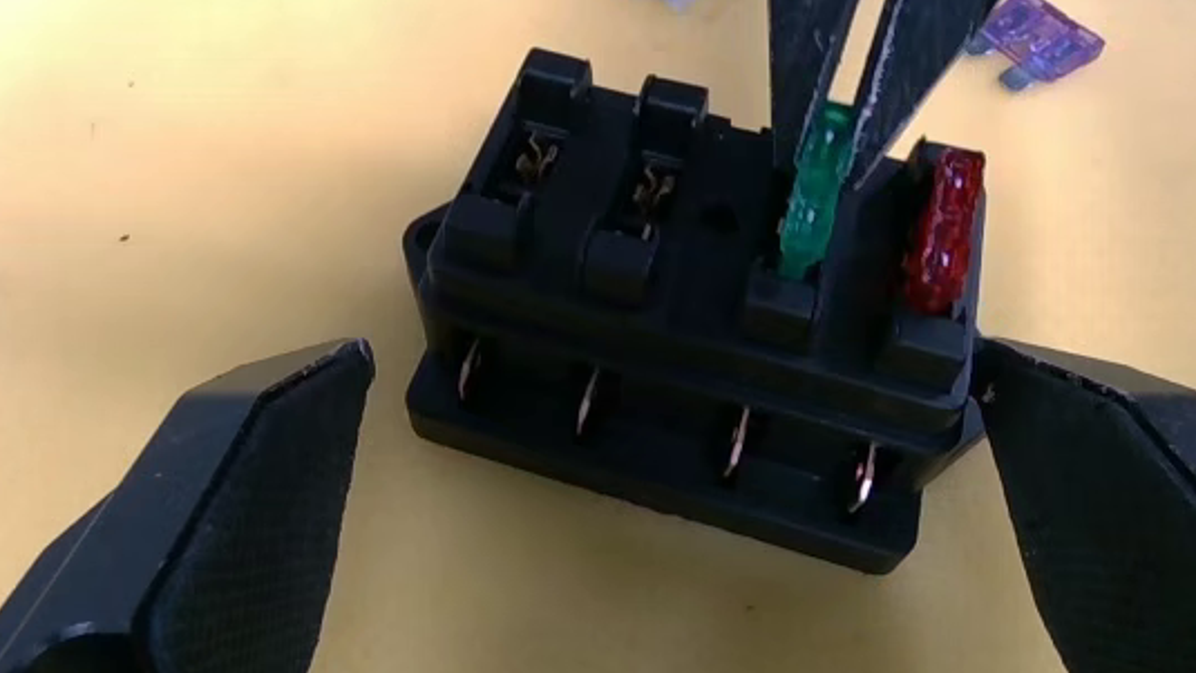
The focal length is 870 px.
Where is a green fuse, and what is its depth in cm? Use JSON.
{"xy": [823, 155], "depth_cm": 9.6}
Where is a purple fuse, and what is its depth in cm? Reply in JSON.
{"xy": [1027, 27], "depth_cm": 16.3}
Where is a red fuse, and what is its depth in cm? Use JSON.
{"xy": [937, 262], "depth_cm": 8.6}
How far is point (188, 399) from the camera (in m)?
0.077
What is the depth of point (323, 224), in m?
0.136
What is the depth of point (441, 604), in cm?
10.6
